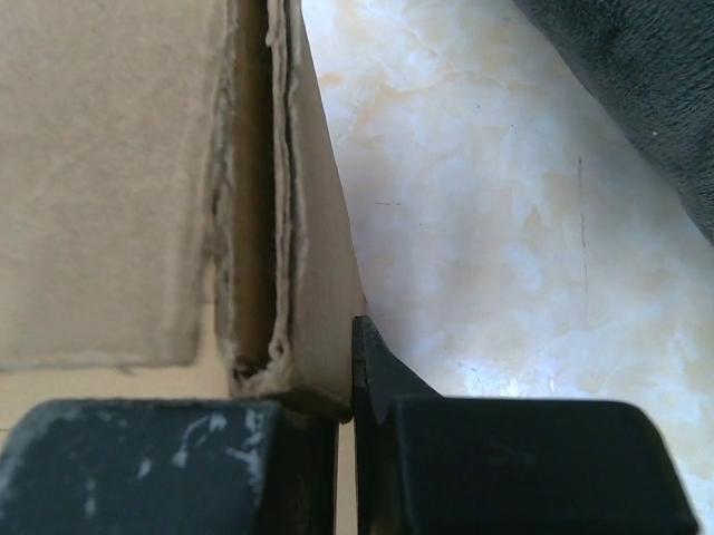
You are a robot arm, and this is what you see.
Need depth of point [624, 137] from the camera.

The depth is 214 mm.

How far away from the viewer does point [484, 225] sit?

Its depth is about 217 mm.

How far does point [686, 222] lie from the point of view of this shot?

Depth: 206 mm.

